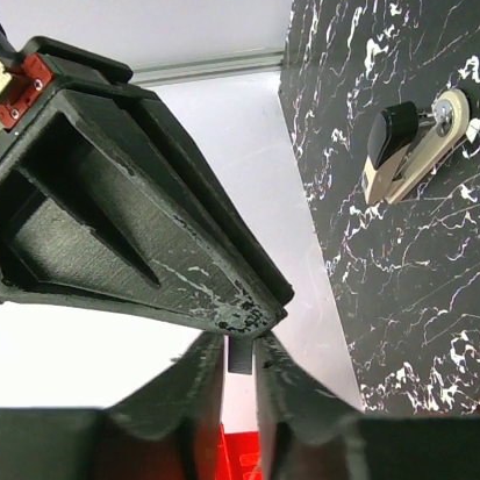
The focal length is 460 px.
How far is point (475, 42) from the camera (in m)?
0.31
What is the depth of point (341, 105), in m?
0.58
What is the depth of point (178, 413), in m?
0.08
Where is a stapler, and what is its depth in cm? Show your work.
Position in the image: (396, 167)
Edge pixels: (366, 179), (458, 89)
Size in the image = √((458 - 366)² + (179 - 89)²) = 129 px
True size ≈ 10.9 cm
Depth = focal length × true size / size in the image = 460 × 10.9 / 129 = 38.9 cm
